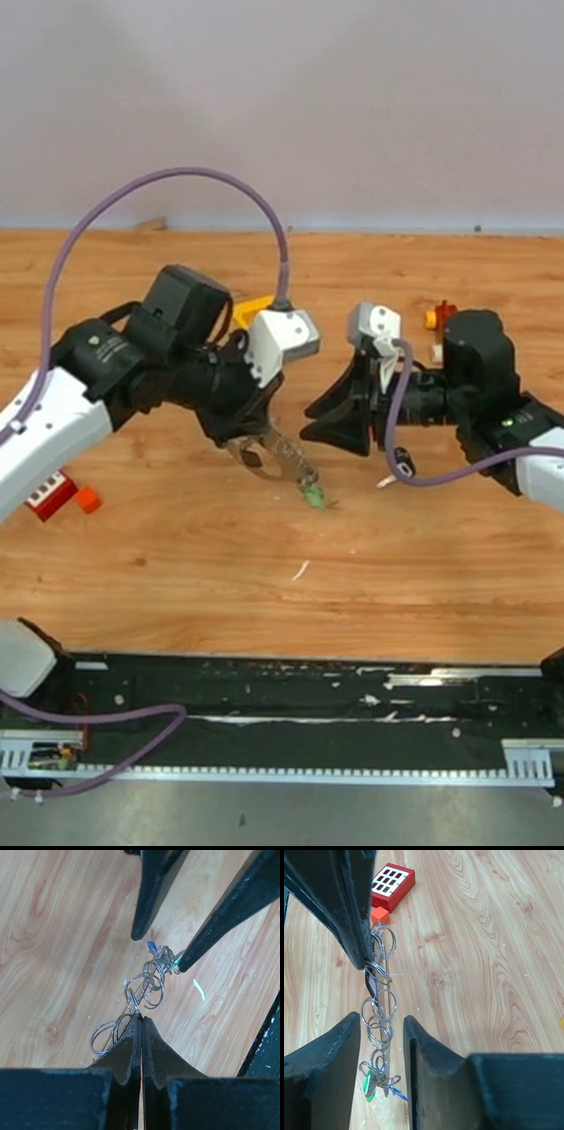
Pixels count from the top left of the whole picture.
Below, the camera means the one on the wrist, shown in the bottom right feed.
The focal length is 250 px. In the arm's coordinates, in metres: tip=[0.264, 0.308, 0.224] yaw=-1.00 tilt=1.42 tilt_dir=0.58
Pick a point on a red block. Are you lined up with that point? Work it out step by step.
Red block: at (394, 883)
Going straight down, the gripper lands at: (400, 1083)
Offset right in the image ≈ -0.002 m
Offset up in the image ≈ 0.358 m
Image right, in the arm's axes = (cos(yaw), sin(yaw)) = (cos(-1.00), sin(-1.00)) = (0.540, -0.841)
Image up, in the arm's axes = (-sin(yaw), cos(yaw)) = (0.841, 0.540)
Move = offset right × image right + offset up × image up = -0.002 × (0.540, -0.841) + 0.358 × (0.841, 0.540) = (0.300, 0.195) m
New position = tip + move = (0.264, 0.308) + (0.300, 0.195) = (0.564, 0.503) m
Length of the move = √(0.300² + 0.195²) = 0.358 m
Lined up (within 0.02 m)? 0.358 ≥ 0.02, so no
